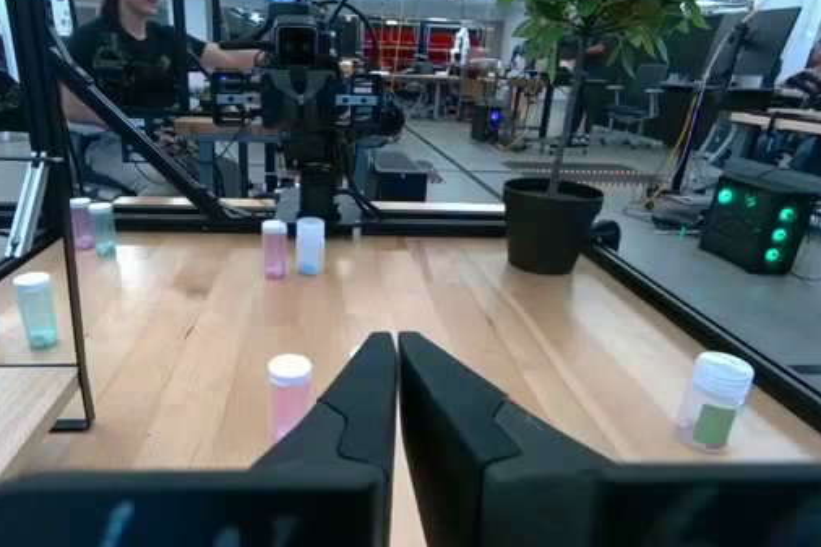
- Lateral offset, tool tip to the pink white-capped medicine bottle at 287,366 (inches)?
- About 2.1 inches to the left.
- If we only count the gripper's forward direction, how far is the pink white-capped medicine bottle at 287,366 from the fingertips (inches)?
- 7.4 inches from the fingertips.
